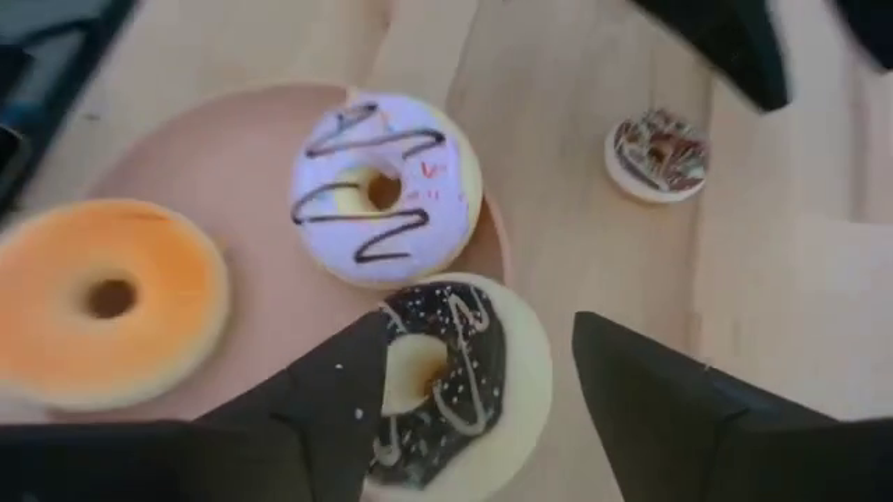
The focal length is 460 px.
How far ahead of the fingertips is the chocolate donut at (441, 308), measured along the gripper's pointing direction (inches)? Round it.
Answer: 1 in in the pointing direction.
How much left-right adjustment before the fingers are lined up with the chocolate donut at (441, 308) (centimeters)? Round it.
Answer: Just about 1 cm left.
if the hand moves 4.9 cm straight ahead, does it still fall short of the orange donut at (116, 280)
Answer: yes
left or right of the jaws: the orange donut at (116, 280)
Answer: It's left for the orange donut at (116, 280).
